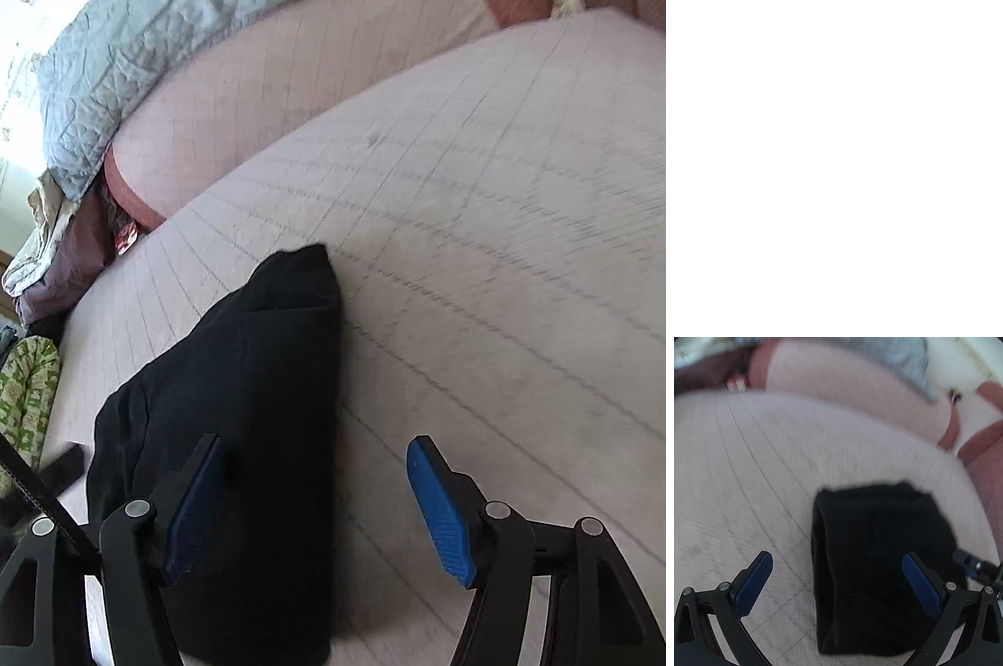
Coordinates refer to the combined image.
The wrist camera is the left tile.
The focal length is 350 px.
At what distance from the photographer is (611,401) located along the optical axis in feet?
0.32

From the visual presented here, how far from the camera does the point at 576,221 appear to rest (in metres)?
0.13

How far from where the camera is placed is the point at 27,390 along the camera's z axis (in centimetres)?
51.9

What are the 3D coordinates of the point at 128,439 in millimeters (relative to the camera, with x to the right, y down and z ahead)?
(-127, 66, 181)

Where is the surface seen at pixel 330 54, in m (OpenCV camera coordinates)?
(0.002, -0.353, 0.332)

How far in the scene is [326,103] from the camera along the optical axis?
1.280ft

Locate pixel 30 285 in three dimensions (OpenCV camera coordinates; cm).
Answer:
(-76.6, -13.1, 62.4)

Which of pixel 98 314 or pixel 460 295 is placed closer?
pixel 460 295

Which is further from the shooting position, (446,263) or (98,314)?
(98,314)

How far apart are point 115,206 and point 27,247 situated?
33.4 cm

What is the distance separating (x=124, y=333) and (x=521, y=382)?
0.45 meters

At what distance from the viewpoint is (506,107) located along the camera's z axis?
0.629 ft

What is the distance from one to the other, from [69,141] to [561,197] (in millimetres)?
731

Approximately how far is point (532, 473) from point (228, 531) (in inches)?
4.57

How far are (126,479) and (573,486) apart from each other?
227 millimetres

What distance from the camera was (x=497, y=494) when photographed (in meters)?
0.11

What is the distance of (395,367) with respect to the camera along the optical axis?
0.17 meters

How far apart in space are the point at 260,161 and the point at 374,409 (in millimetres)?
355

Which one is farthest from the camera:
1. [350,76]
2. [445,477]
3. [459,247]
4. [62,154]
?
[62,154]

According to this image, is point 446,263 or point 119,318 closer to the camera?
point 446,263

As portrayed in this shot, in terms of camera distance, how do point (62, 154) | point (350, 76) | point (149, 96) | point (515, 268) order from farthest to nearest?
point (62, 154), point (149, 96), point (350, 76), point (515, 268)

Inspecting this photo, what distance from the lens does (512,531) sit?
63mm

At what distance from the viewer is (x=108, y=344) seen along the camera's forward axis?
431mm
